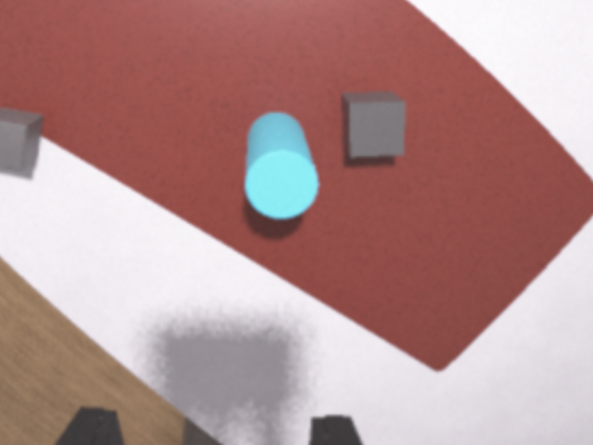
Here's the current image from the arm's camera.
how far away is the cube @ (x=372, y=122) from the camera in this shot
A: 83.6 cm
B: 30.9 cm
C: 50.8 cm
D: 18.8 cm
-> B: 30.9 cm
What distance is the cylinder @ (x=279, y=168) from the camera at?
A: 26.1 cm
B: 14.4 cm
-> A: 26.1 cm
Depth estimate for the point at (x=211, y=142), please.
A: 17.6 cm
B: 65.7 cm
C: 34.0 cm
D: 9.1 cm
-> C: 34.0 cm
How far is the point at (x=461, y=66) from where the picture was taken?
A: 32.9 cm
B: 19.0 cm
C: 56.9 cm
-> A: 32.9 cm
